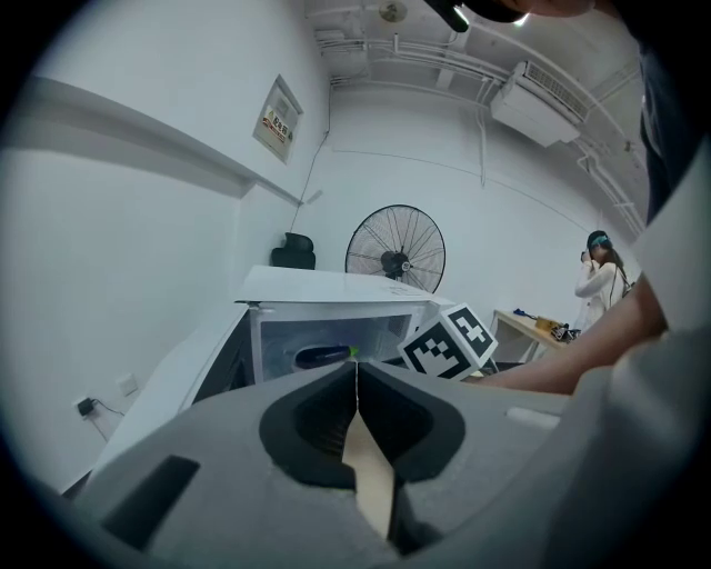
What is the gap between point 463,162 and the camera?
137.5 centimetres

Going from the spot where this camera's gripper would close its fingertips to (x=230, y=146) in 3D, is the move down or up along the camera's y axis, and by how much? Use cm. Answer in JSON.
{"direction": "up", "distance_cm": 74.5}

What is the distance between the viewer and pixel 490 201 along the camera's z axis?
1406 millimetres

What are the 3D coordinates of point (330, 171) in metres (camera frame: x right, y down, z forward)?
(-0.263, -1.132, 1.551)

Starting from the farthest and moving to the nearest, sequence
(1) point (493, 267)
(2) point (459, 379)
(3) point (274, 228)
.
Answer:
(1) point (493, 267) → (3) point (274, 228) → (2) point (459, 379)

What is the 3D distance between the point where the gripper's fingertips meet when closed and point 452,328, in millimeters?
91

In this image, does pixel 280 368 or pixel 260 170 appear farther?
pixel 260 170

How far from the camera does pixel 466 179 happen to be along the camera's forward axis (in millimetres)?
1405

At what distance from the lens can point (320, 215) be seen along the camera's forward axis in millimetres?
1632

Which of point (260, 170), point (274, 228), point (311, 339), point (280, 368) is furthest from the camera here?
point (274, 228)

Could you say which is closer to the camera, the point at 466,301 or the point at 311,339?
the point at 311,339

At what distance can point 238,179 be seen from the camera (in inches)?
34.09

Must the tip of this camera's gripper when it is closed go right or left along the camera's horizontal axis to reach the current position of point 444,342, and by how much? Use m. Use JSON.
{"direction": "right", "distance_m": 0.078}

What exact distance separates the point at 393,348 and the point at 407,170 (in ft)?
5.669

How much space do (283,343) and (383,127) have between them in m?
2.126

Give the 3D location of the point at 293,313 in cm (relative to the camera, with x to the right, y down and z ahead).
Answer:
(-8.4, 4.5, 21.7)

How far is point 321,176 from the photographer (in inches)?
61.62

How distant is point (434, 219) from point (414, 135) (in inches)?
37.67

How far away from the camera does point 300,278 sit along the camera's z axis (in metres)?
0.360

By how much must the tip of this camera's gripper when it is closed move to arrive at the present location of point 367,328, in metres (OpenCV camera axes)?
(0.025, 0.084, 0.365)

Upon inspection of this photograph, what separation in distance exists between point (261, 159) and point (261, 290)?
43.32 inches

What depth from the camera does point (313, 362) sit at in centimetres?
33.9

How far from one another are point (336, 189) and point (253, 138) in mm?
950

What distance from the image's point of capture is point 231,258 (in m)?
1.009

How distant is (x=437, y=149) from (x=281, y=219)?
67.54 inches

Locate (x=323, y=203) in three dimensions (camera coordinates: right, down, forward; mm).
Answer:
(-327, -787, 1611)
